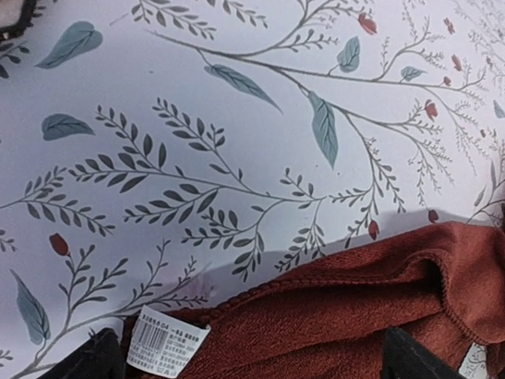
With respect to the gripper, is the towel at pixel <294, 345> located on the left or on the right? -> Right for the towel at pixel <294, 345>.
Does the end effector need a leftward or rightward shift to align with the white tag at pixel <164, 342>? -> Looks like left.
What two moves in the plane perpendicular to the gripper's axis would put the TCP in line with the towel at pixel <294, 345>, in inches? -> Move the gripper 0.7 in right and 1.2 in down.
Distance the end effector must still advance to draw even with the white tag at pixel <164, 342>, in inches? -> Roughly 0.3 in ahead of the tips.
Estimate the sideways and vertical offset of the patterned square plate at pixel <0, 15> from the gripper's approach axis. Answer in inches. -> You'd move 4.2 in left and 4.5 in up.
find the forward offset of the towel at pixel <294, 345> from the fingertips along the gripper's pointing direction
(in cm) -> I'd say 2.3 cm.
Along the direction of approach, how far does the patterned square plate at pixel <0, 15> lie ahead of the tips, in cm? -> It's 4.9 cm.
